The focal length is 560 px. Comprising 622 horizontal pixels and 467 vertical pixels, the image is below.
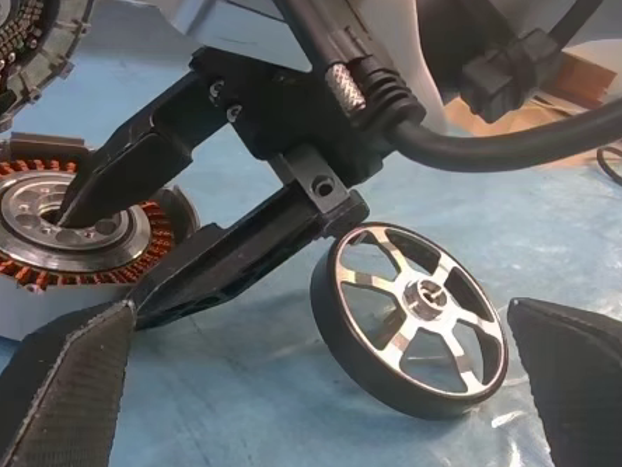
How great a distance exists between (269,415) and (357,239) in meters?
0.08

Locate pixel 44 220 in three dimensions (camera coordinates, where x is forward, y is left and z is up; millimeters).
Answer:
(181, 90, 4)

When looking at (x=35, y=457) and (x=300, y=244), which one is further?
(x=300, y=244)

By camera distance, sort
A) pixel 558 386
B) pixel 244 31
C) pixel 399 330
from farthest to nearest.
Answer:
pixel 399 330 > pixel 244 31 > pixel 558 386

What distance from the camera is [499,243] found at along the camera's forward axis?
0.38m

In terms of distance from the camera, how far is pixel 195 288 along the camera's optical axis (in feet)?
0.54

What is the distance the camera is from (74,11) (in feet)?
0.61

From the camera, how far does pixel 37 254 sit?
0.555 feet

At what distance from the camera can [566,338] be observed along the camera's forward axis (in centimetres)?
8.8

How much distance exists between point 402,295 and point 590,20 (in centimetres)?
10.9

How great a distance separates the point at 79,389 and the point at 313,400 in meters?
0.14

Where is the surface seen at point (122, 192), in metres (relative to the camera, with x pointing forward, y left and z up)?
(0.187, 0.064, 0.014)

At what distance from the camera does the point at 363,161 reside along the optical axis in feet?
0.55

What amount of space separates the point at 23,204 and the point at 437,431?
0.568 feet

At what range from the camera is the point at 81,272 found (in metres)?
0.17

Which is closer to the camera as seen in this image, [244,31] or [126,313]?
[126,313]

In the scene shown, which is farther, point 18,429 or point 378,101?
point 378,101

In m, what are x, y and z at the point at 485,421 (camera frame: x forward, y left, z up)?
(0.227, -0.071, -0.077)

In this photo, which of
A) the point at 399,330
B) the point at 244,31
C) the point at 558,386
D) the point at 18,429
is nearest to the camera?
the point at 18,429

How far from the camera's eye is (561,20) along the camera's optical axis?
0.18 meters

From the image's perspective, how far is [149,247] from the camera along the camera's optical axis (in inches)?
7.70

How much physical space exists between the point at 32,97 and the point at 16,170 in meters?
0.03

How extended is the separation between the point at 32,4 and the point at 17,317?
99mm
